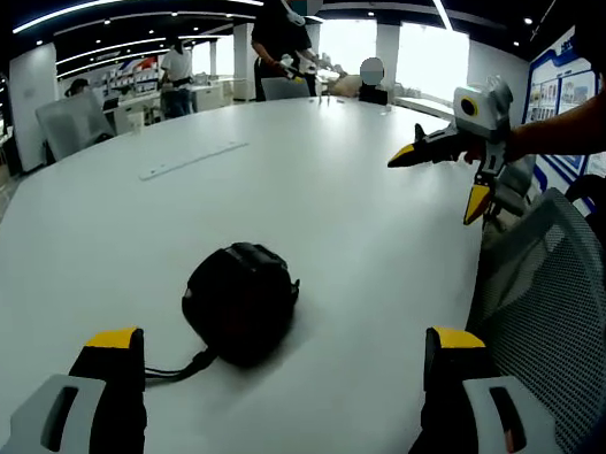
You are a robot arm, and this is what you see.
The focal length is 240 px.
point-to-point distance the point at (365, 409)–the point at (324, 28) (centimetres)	656
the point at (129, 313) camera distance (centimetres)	20
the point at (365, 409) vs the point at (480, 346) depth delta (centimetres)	8
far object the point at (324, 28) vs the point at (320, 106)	point at (324, 28)
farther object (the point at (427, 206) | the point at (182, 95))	point at (182, 95)
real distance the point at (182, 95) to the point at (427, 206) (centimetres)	279
